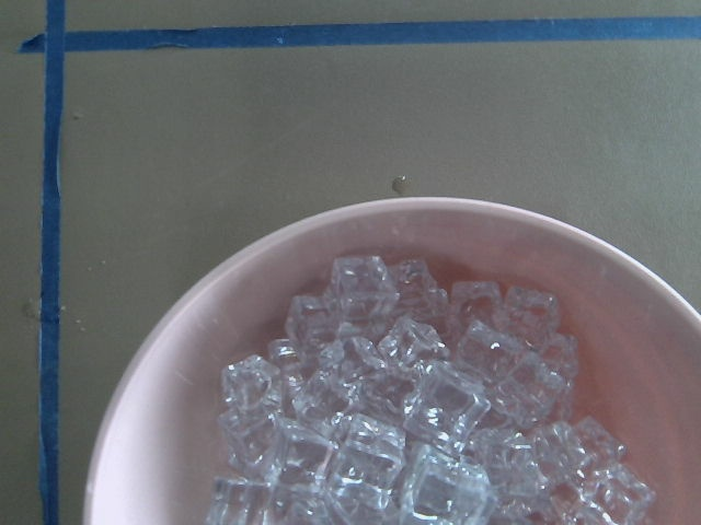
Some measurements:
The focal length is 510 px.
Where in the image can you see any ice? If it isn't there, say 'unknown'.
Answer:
(416,416)
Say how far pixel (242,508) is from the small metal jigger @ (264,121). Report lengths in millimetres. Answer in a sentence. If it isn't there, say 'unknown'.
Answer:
unknown
